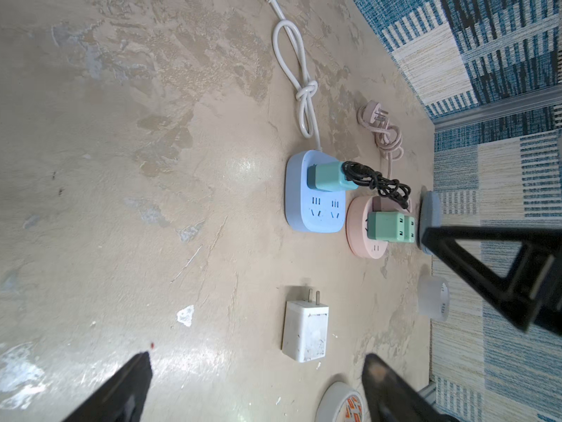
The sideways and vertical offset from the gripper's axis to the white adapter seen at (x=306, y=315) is 2.4 in right and 5.7 in down.
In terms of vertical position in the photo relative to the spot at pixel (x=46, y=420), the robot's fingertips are further up.
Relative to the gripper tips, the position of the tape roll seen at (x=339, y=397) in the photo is lower.
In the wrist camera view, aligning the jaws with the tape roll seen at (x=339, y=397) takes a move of 4.7 in right and 11.3 in down.
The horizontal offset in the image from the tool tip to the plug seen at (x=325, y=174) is 3.2 in right.
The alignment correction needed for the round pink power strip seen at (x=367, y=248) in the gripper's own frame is 7.2 in right and 5.6 in down.
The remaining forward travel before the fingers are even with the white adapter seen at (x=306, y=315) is 5.1 in.
